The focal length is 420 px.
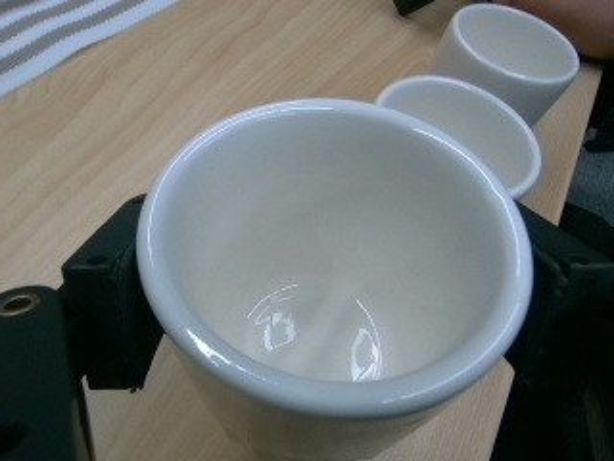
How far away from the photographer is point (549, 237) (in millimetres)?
84

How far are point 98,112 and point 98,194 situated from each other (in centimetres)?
5.7

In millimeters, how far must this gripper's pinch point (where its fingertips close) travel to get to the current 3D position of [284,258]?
21

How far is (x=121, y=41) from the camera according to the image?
0.255m

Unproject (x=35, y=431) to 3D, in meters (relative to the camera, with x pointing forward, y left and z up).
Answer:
(0.047, 0.032, -0.024)

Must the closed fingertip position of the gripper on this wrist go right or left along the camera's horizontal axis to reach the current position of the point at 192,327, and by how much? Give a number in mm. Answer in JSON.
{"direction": "left", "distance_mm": 18}

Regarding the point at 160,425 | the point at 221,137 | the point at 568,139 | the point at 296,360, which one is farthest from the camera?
the point at 568,139

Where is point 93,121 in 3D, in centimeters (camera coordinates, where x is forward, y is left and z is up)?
(21.5, 11.3, 5.7)

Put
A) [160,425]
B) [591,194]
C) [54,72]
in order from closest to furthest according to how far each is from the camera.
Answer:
[160,425] → [54,72] → [591,194]

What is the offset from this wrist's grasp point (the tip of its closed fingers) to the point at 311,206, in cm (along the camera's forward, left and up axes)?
(0.4, 0.0, 0.2)

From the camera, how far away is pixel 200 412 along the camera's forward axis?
149 millimetres

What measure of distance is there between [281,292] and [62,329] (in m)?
0.073

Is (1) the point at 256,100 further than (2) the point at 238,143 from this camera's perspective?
Yes

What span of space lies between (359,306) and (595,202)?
1.288 meters

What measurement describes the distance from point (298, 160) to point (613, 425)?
7.9 cm

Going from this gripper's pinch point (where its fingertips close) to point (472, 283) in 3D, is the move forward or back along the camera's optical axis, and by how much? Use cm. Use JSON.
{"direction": "back", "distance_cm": 2.1}

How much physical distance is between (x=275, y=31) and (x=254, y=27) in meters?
0.015

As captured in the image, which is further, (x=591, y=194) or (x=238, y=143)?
(x=591, y=194)

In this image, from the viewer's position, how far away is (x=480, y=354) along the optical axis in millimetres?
65

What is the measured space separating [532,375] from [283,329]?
6.7 centimetres

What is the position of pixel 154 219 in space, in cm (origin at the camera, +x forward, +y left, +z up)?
(7.7, 2.9, 0.2)

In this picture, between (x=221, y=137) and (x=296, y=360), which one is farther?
(x=296, y=360)

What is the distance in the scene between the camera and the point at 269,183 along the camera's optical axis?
10.4 cm

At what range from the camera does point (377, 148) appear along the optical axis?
9.9 centimetres

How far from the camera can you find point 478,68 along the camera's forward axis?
18.3cm

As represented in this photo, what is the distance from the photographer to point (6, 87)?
0.715 feet

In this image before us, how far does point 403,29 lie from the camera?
0.319 metres
